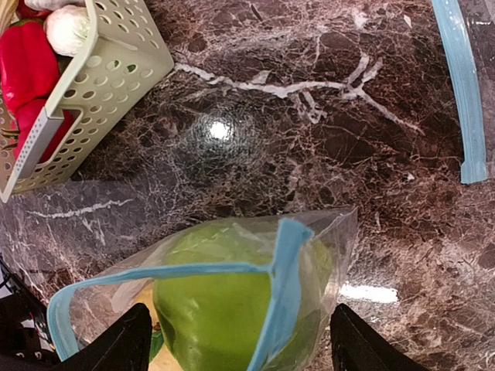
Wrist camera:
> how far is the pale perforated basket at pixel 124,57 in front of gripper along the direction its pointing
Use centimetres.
9.5 cm.
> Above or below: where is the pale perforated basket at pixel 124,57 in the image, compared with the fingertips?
Above.
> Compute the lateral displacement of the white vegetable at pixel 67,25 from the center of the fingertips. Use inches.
Left: 5.8 in.
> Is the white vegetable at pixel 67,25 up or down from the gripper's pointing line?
Up.
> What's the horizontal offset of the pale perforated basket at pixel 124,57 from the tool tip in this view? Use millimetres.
Left: 71 mm.
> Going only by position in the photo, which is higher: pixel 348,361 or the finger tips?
The finger tips.
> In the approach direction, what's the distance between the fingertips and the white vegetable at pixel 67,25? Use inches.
5.7 in.
